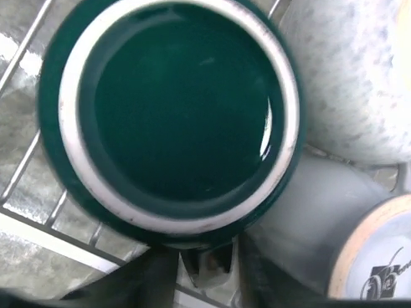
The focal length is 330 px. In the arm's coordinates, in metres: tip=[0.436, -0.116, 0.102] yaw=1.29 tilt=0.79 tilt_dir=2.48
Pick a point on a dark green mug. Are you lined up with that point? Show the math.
Dark green mug: at (182, 104)
Going straight down, the gripper lands at: (208, 236)
Offset right in the picture ≈ -0.020 m
Offset up in the picture ≈ 0.054 m
Picture right, in the arm's axes = (cos(yaw), sin(yaw)) = (cos(1.29), sin(1.29)) = (0.277, 0.961)
Picture up, in the arm's axes = (-sin(yaw), cos(yaw)) = (-0.961, 0.277)
Move = offset right × picture right + offset up × picture up = -0.020 × (0.277, 0.961) + 0.054 × (-0.961, 0.277) = (-0.057, -0.004) m
Goal = tip + move = (0.436, -0.116) + (-0.057, -0.004) = (0.379, -0.120) m
Length of the move = √((-0.057)² + (-0.004)²) = 0.057 m
Lined up (within 0.02 m)? 0.057 ≥ 0.02, so no
